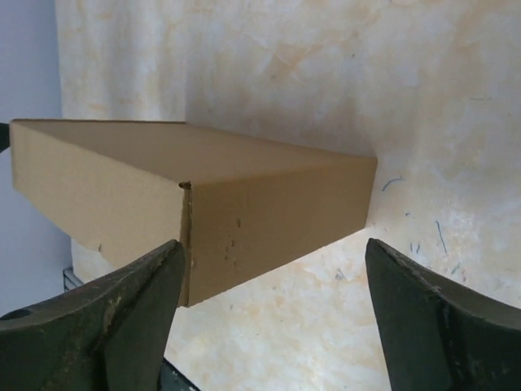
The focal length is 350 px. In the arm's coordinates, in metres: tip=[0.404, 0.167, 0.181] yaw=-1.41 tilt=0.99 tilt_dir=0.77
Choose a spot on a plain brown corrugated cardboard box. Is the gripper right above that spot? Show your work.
Plain brown corrugated cardboard box: at (136, 183)
Going straight down, the gripper lands at: (415, 207)
Gap right in the picture ≈ -0.071 m
Gap up in the picture ≈ 0.024 m
Picture right, in the arm's axes = (cos(yaw), sin(yaw)) = (cos(-1.41), sin(-1.41)) = (0.160, -0.987)
Picture up, in the arm's axes = (-sin(yaw), cos(yaw)) = (0.987, 0.160)
Move = gap right · picture right + gap up · picture up = -0.071 · (0.160, -0.987) + 0.024 · (0.987, 0.160) = (0.012, 0.074) m
Goal = tip + move = (0.404, 0.167) + (0.012, 0.074) = (0.416, 0.241) m
Length of the move = √(0.012² + 0.074²) = 0.075 m
Lined up (within 0.02 m)? 0.075 ≥ 0.02, so no
